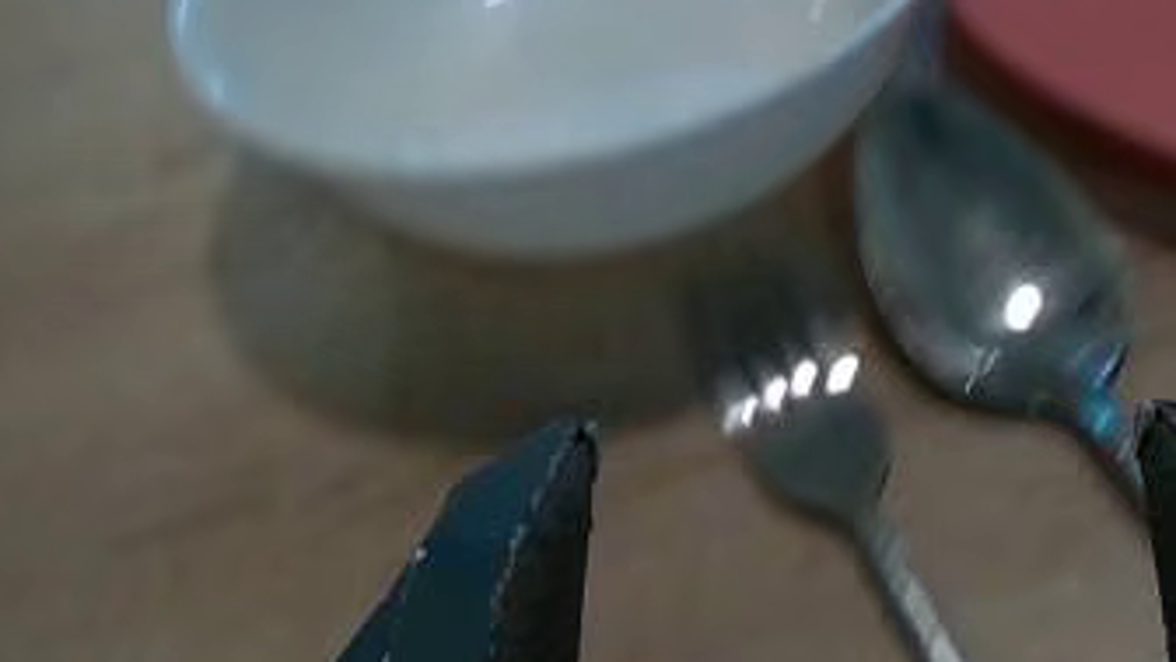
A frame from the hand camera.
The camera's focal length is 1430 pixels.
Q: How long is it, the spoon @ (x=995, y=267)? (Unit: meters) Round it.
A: I'd guess 0.07 m.
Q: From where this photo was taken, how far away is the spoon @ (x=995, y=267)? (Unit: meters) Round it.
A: 0.24 m or so.
